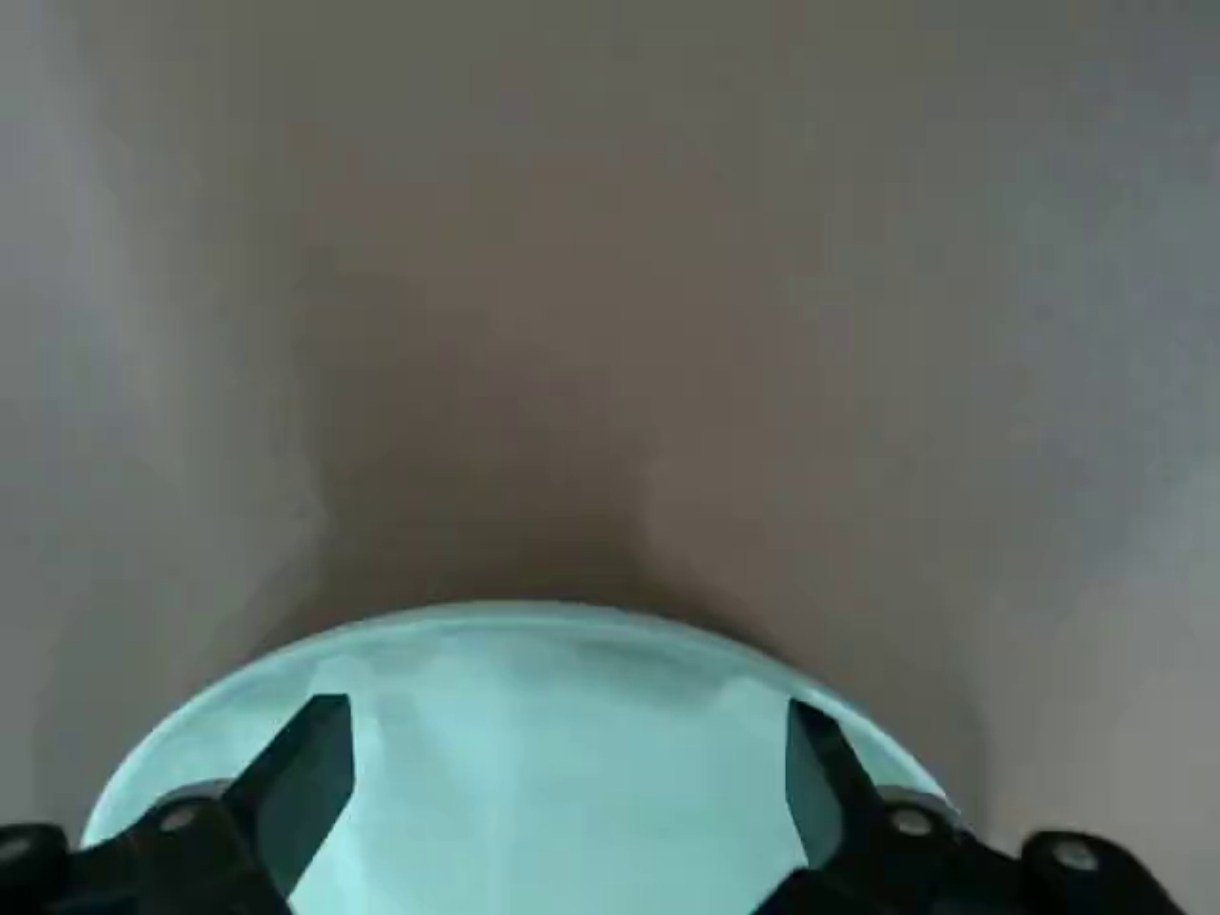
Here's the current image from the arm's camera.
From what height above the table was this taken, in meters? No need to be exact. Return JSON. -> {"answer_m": 0.13}
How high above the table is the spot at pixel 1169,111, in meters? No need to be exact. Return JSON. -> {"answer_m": 0.00}
